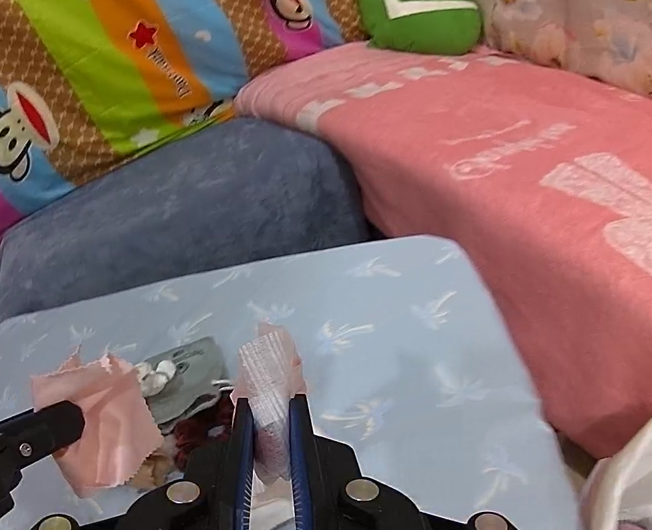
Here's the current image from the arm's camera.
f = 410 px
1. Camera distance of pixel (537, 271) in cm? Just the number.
41.5
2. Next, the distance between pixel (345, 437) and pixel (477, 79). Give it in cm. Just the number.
79.3
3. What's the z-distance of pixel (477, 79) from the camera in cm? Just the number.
79.2
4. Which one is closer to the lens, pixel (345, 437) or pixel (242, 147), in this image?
pixel (345, 437)
